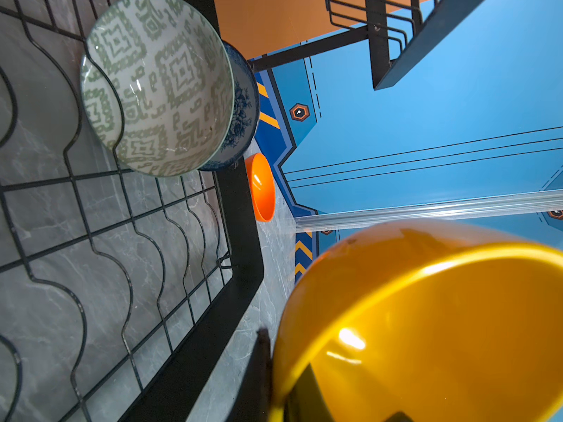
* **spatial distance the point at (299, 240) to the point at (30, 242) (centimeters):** 80.7
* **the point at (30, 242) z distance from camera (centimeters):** 14.8
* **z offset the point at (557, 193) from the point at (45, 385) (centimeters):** 55.4
